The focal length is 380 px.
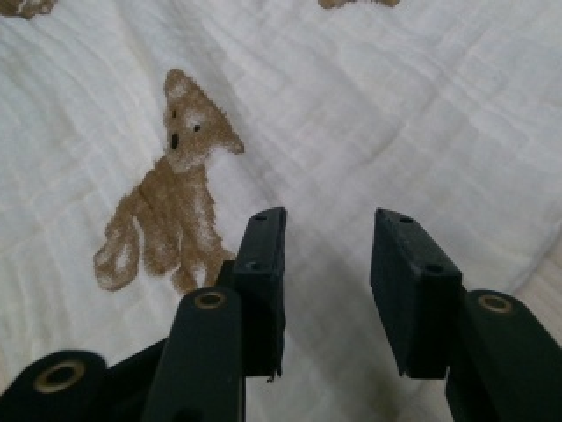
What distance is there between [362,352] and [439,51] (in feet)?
0.409

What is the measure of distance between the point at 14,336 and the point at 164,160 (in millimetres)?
75

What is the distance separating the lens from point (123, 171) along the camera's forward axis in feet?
0.479

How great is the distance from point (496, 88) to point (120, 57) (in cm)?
15.9

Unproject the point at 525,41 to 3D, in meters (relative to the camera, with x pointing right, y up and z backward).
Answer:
(0.102, 0.071, -0.155)

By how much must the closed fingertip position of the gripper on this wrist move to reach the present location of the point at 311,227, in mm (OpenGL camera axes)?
(-1, 1, -17)

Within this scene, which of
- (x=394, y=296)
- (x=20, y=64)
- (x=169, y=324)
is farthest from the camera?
(x=20, y=64)

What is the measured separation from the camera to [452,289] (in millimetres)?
67

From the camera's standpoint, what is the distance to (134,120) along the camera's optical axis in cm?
15.6

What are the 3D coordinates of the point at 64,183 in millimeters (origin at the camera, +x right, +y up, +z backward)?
(-82, 10, -146)

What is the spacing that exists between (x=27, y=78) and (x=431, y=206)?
179mm

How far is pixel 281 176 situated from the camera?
139 mm

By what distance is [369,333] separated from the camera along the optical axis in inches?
4.45

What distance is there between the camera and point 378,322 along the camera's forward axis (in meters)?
0.114

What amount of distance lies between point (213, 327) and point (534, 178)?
4.86 inches

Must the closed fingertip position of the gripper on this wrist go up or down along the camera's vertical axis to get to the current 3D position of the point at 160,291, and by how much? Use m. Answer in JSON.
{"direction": "down", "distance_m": 0.019}

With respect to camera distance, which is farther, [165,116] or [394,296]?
[165,116]

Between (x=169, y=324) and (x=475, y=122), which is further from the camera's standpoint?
(x=475, y=122)

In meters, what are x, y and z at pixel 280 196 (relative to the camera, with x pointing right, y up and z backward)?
(0.000, 0.005, -0.136)

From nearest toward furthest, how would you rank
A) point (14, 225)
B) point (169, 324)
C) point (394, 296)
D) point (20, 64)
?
point (394, 296)
point (169, 324)
point (14, 225)
point (20, 64)

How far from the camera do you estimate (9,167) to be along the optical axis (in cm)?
15.2

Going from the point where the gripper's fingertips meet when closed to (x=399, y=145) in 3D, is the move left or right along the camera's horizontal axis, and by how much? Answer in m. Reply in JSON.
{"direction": "right", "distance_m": 0.032}

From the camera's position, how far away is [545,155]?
13.3cm

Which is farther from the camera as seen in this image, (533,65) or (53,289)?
(533,65)

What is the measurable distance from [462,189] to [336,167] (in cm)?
4.4

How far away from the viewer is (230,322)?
6.3cm

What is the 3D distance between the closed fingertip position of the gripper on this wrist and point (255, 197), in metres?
0.032
